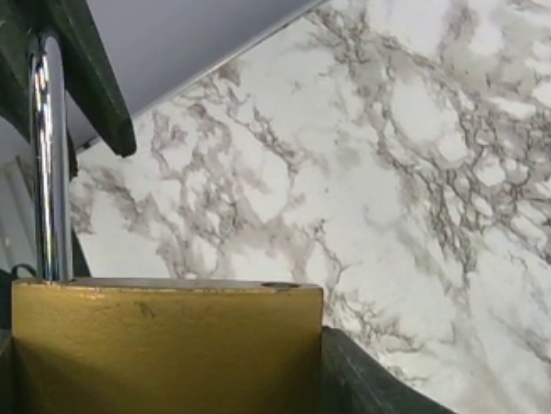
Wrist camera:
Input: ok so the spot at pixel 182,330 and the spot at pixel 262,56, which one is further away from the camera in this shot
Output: the spot at pixel 262,56
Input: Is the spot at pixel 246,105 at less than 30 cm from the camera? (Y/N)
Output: N
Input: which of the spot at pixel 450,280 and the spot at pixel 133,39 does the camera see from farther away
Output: the spot at pixel 133,39
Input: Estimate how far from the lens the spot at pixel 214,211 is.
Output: 64.5 cm
